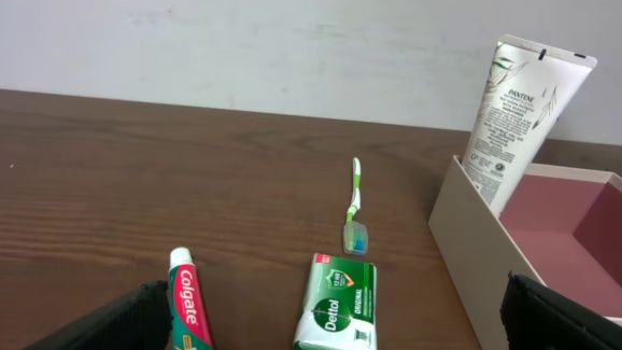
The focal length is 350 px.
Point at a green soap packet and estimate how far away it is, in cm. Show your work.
Position in the image: (335, 339)
Edges: (302, 310), (375, 310)
Span in pixels = 375 - 302 = 73 px
True span ≈ 5.4 cm
Depth = focal length · true span / span in pixels = 350 · 5.4 / 73 = 25.9 cm
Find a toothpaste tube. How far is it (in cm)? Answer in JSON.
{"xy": [192, 337], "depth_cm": 23.5}
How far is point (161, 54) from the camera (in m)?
0.544
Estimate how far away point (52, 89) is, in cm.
56.0
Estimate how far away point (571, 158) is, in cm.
62.5
